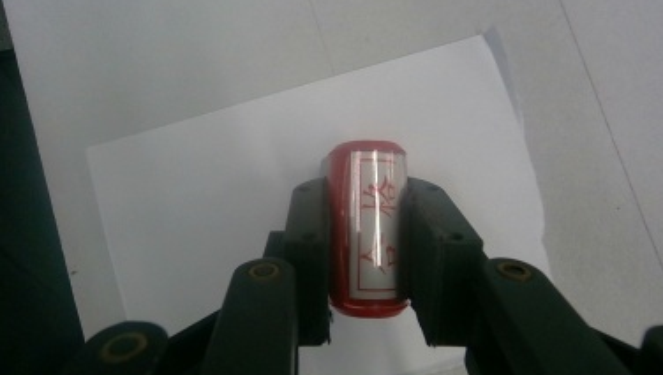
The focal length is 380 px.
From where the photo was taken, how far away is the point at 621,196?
0.137 meters

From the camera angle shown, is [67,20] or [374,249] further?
[67,20]

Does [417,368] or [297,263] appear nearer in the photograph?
[297,263]

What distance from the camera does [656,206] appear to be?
0.451 feet

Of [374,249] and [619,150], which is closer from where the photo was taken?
[374,249]

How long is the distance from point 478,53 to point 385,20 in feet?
0.120

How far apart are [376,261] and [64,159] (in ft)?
0.375

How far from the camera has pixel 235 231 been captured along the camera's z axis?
13.1 cm

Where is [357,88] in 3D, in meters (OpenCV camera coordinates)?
(0.009, -0.036, 0.138)

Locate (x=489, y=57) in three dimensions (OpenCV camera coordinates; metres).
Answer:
(0.058, -0.048, 0.141)

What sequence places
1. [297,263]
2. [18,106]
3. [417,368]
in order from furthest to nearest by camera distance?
1. [18,106]
2. [417,368]
3. [297,263]

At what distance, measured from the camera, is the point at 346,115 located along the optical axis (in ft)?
0.450

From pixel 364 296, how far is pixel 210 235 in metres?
0.063

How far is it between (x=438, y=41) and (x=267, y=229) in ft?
0.304

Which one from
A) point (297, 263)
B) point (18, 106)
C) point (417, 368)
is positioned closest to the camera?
point (297, 263)

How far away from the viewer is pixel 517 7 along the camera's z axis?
14.4cm

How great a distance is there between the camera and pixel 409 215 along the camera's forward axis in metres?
0.095

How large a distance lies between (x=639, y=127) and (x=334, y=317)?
131mm

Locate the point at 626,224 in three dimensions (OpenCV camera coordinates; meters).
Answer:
(0.106, 0.013, 0.137)

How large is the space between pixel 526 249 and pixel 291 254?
0.096 metres

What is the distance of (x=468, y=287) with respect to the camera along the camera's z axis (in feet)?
0.247

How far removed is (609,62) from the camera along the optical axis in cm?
14.3

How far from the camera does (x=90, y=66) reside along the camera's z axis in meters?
0.136
